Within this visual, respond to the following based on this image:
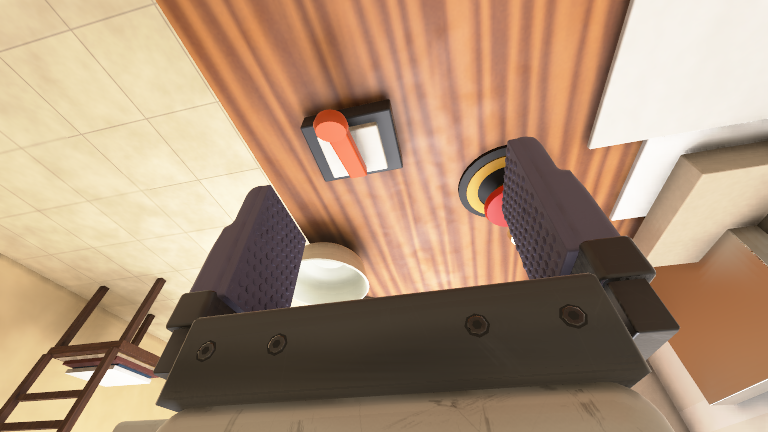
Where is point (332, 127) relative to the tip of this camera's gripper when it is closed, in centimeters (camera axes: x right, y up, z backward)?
(-4.3, 6.0, -10.0)

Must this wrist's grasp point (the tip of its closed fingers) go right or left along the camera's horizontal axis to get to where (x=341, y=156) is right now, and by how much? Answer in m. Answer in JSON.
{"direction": "left", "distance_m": 0.042}

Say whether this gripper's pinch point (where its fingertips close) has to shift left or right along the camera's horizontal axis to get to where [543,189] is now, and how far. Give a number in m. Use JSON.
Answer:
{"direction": "right", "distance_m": 0.045}

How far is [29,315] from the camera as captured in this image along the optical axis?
204.0 cm

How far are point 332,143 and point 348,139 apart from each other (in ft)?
0.05

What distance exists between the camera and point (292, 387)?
2.32 inches

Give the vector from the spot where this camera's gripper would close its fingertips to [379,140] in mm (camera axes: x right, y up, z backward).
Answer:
(-7, 65, -160)

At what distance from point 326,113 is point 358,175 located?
0.292 ft

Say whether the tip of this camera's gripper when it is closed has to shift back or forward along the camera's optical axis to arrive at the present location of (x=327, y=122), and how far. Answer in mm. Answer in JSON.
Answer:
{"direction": "forward", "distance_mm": 94}

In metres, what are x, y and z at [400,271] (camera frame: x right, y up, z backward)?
(0.028, -0.093, -0.503)

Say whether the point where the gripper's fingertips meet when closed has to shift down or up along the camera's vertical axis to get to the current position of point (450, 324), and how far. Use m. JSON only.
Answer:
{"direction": "down", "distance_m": 0.030}

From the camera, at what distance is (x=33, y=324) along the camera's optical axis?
2.05 meters

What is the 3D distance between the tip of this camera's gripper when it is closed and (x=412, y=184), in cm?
24.1

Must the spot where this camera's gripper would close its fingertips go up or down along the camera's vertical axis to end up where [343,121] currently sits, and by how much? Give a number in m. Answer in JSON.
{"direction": "up", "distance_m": 0.065}

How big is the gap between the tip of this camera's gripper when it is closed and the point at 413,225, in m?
0.29

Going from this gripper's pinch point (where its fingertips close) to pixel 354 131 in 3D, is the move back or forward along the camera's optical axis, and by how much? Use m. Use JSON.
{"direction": "forward", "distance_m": 0.152}

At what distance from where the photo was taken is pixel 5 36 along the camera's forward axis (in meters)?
1.05

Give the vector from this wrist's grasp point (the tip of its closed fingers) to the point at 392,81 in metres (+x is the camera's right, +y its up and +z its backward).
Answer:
(0.005, 0.118, -0.149)

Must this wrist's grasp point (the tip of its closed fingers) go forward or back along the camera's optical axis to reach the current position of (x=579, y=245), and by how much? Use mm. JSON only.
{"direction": "back", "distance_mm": 57}
